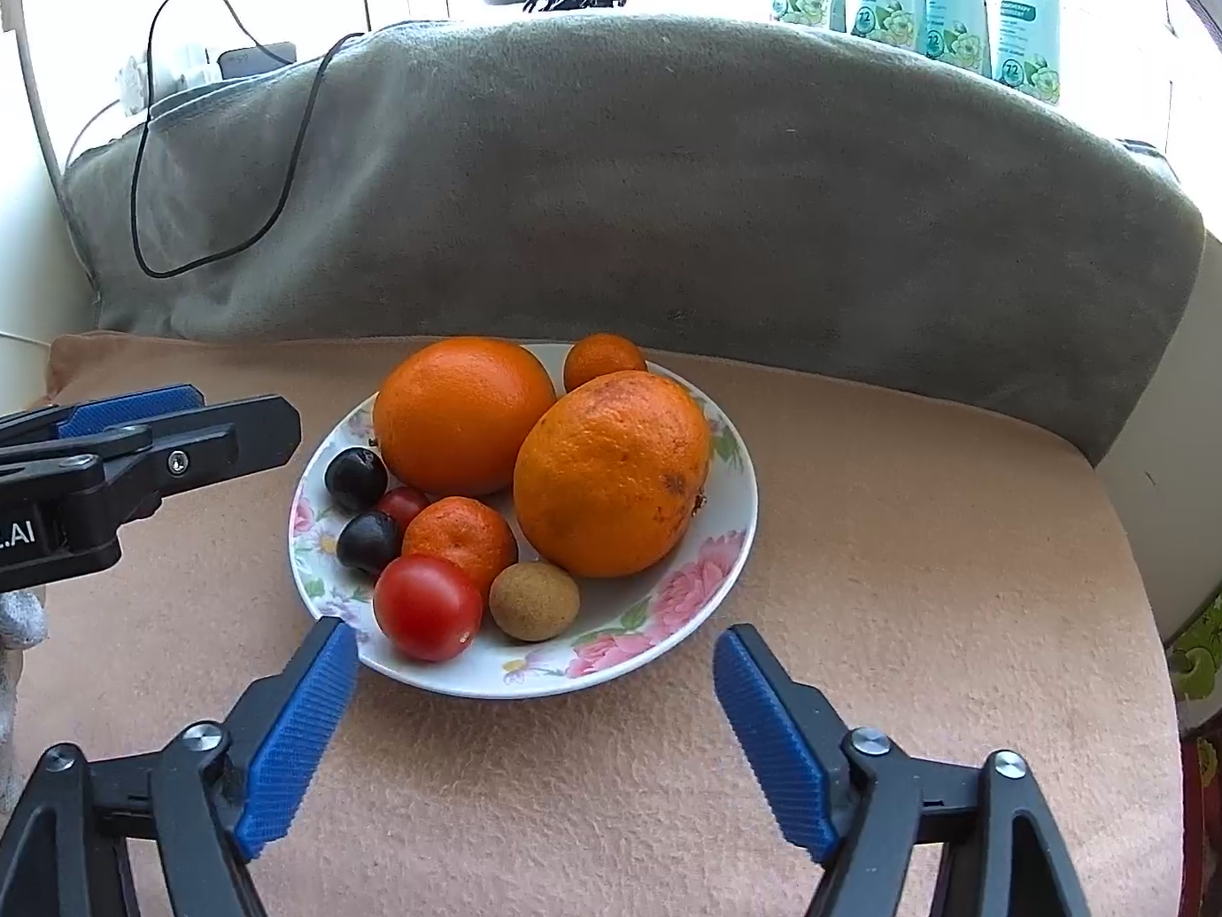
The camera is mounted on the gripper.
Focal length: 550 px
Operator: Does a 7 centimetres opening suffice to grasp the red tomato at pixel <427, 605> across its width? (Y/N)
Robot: Y
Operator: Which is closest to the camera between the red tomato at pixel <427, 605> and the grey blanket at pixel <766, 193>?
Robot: the red tomato
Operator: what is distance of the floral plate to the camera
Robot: around 16.6 centimetres
